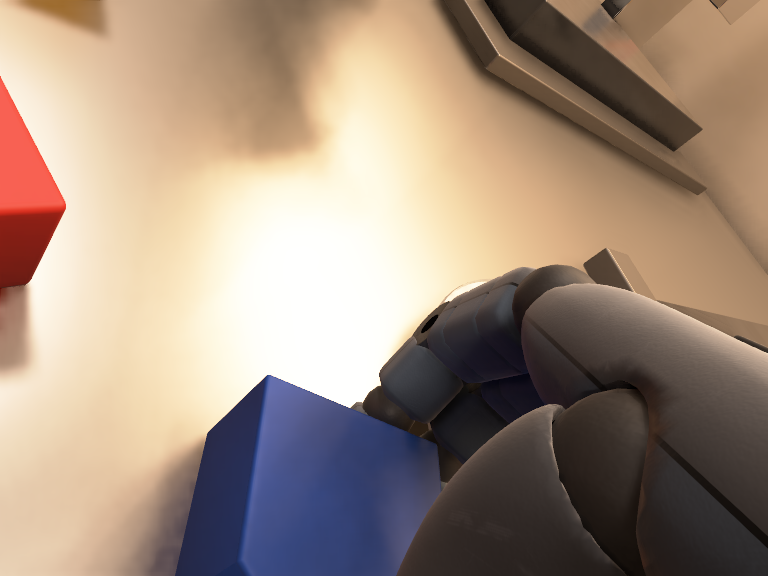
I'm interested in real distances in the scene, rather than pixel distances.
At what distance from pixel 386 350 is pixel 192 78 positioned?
0.128 m

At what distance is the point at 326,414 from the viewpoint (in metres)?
0.132

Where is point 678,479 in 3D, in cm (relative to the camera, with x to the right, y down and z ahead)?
(2.9, 1.9, 5.7)

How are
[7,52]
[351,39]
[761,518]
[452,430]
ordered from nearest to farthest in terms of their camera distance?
[761,518] → [452,430] → [7,52] → [351,39]

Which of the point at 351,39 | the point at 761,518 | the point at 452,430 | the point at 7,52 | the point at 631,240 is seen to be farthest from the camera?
the point at 631,240

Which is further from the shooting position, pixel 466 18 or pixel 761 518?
pixel 466 18

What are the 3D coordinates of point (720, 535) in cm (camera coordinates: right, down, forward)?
(2.9, 2.2, 5.1)

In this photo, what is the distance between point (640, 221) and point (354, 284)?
0.416m

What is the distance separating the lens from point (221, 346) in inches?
6.38

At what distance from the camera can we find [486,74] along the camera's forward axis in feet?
1.622

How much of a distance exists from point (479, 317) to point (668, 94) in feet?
2.381

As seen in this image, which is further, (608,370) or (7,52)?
(7,52)

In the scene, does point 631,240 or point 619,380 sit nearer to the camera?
point 619,380

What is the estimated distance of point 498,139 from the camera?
417mm

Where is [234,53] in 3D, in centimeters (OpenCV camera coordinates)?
(-6.5, -10.2, 25.5)

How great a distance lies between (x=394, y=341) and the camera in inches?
8.33

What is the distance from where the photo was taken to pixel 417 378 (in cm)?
14.9

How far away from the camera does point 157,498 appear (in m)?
0.128

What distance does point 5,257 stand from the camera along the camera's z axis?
0.402 ft

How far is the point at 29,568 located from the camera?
0.107 meters

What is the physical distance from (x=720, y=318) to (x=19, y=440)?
1.524ft

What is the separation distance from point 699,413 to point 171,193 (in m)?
0.163
